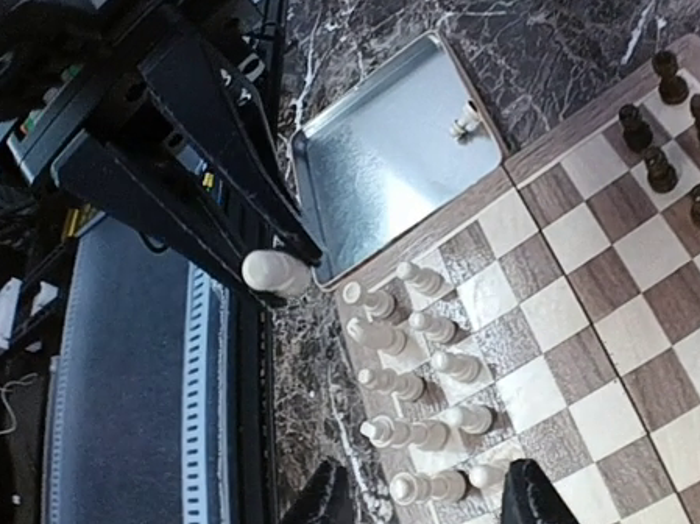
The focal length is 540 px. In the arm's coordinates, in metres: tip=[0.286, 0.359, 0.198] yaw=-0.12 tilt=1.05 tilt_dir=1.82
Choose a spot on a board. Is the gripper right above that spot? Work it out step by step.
Board: pixel (635, 375)
Where the gripper would land: (617, 471)
Offset right in the picture ≈ 0.012 m
Offset up in the picture ≈ 0.043 m
Picture right, in the arm's axes = (cos(yaw), sin(yaw)) = (cos(-0.12), sin(-0.12)) = (0.993, -0.120)
Picture up, in the arm's axes = (-sin(yaw), cos(yaw)) = (0.120, 0.993)
Move = offset right × picture right + offset up × picture up = 0.012 × (0.993, -0.120) + 0.043 × (0.120, 0.993) = (0.017, 0.041) m
Goal = tip + move = (0.286, 0.359) + (0.017, 0.041) = (0.303, 0.400) m
Distance to move = √(0.017² + 0.041²) = 0.044 m
Lined up (within 0.02 m)? 0.044 ≥ 0.02, so no
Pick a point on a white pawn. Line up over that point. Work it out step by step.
White pawn: pixel (406, 387)
Where the gripper would land: (617, 471)
Offset right in the picture ≈ -0.110 m
Offset up in the picture ≈ 0.051 m
Picture right, in the arm's axes = (cos(yaw), sin(yaw)) = (cos(-0.12), sin(-0.12)) = (0.993, -0.120)
Picture up, in the arm's axes = (-sin(yaw), cos(yaw)) = (0.120, 0.993)
Move = offset right × picture right + offset up × picture up = -0.110 × (0.993, -0.120) + 0.051 × (0.120, 0.993) = (-0.103, 0.064) m
Goal = tip + move = (0.286, 0.359) + (-0.103, 0.064) = (0.183, 0.423) m
Distance to move = √((-0.103)² + 0.064²) = 0.121 m
Lined up to begin with (within 0.02 m)? 0.121 ≥ 0.02, so no
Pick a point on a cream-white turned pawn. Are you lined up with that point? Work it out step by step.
Cream-white turned pawn: pixel (424, 281)
Where the gripper would land: (617, 471)
Offset right in the picture ≈ -0.097 m
Offset up in the picture ≈ 0.111 m
Picture right, in the arm's axes = (cos(yaw), sin(yaw)) = (cos(-0.12), sin(-0.12)) = (0.993, -0.120)
Picture up, in the arm's axes = (-sin(yaw), cos(yaw)) = (0.120, 0.993)
Move = offset right × picture right + offset up × picture up = -0.097 × (0.993, -0.120) + 0.111 × (0.120, 0.993) = (-0.083, 0.122) m
Goal = tip + move = (0.286, 0.359) + (-0.083, 0.122) = (0.203, 0.481) m
Distance to move = √((-0.083)² + 0.122²) = 0.148 m
Lined up (within 0.02 m)? 0.148 ≥ 0.02, so no
